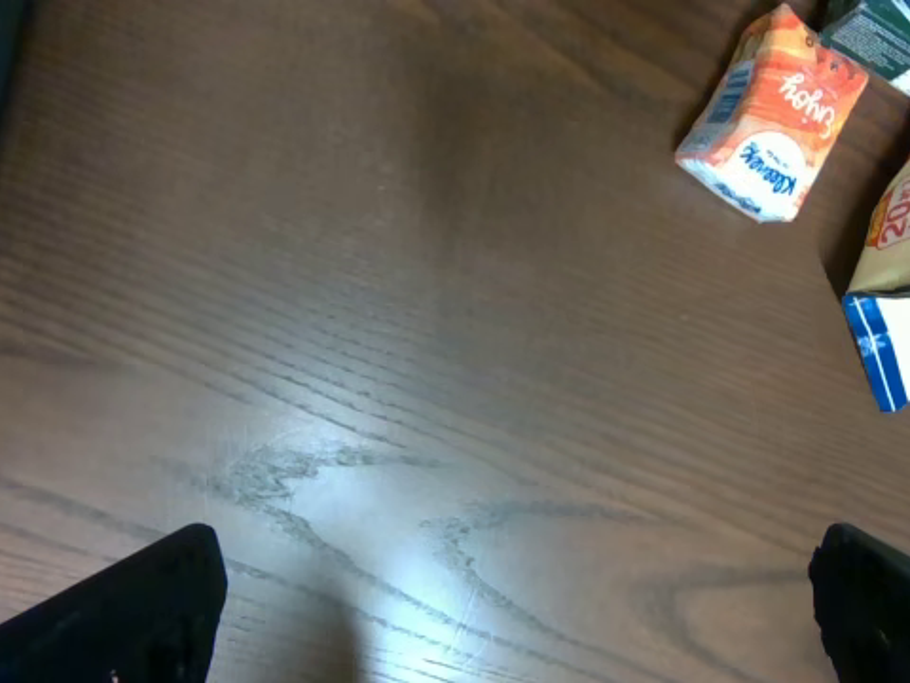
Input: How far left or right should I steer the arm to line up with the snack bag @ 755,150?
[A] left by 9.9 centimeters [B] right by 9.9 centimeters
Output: [B]
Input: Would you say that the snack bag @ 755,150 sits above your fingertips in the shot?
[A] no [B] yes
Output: [B]
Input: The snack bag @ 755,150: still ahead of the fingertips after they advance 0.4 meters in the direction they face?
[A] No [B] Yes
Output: [A]
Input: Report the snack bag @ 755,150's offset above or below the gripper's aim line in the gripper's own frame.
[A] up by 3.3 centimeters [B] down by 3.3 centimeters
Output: [A]
